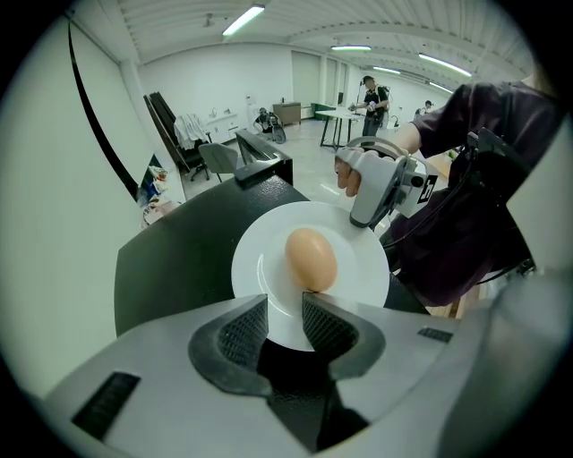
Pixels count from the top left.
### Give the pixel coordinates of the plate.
(359, 258)

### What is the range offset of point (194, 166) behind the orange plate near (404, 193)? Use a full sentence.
I don't see an orange plate.

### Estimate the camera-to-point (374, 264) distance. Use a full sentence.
From where the picture was taken, point (374, 264) is about 4.9 inches away.

